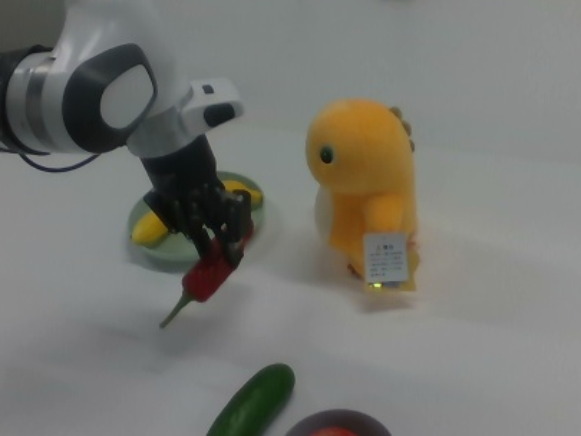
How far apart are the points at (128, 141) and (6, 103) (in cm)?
13.9
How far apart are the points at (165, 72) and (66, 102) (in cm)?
12.9
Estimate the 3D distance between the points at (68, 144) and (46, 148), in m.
0.037
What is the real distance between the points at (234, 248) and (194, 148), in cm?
14.2
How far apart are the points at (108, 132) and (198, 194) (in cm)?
18.5
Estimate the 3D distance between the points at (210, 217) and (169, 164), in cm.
8.9
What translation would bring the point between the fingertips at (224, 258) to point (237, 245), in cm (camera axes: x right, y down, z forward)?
1.7, -1.8, -3.2
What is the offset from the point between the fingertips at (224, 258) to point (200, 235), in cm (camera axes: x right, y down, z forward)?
-2.8, -2.8, -0.8
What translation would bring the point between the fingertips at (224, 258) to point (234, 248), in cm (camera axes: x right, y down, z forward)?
1.4, -1.5, -3.6
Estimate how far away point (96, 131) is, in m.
0.781
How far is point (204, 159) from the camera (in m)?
0.926
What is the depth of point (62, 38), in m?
0.802
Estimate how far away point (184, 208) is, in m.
0.975
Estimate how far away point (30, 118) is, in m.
0.788
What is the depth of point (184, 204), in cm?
97.4
